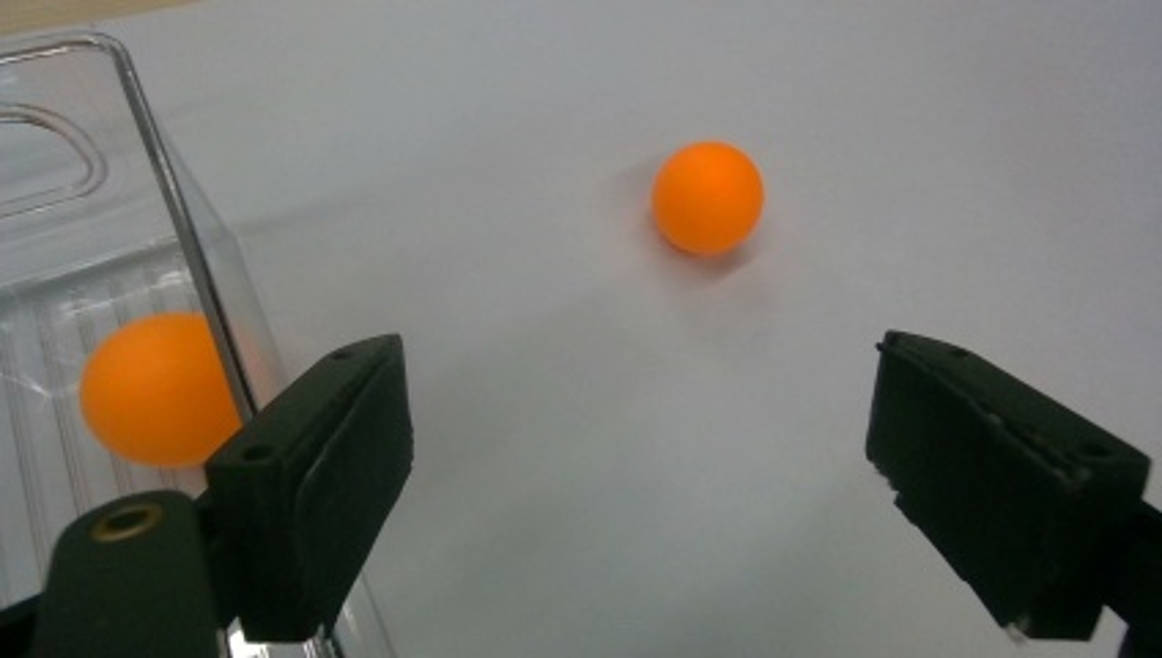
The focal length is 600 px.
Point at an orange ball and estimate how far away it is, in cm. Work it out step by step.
Pixel: (708, 185)
Opposite edges: (653, 198), (763, 198)
Apparent size = 763 − 653 = 110 px
Real size ≈ 3.8 cm
Depth = focal length × real size / apparent size = 600 × 3.8 / 110 = 20.7 cm
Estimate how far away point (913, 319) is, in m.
0.23
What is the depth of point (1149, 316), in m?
0.25
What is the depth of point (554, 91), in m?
0.26
